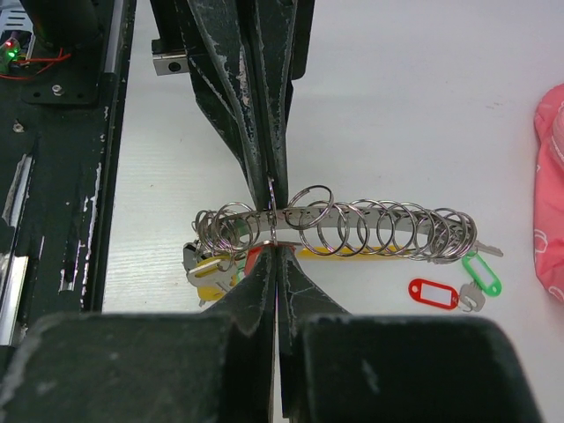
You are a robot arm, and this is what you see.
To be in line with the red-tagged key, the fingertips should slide 140 mm right.
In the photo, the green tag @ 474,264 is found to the right of the gripper.
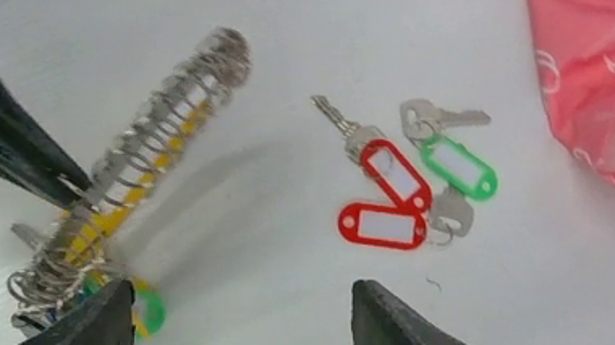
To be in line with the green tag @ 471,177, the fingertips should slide 125 mm right.
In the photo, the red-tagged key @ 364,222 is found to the right of the gripper.
